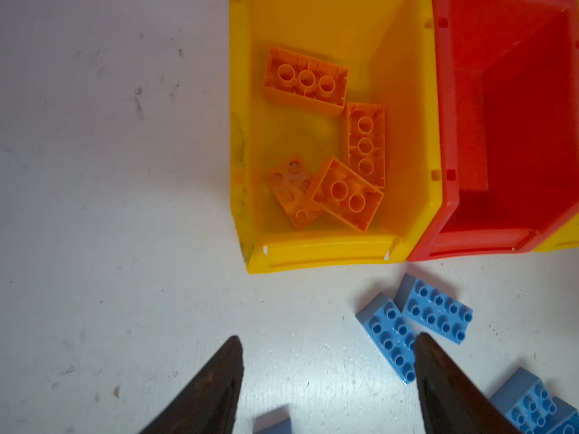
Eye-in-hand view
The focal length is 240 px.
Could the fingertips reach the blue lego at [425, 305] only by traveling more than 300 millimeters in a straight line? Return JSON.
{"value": false}
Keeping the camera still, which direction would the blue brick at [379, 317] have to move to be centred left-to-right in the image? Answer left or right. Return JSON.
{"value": "left"}
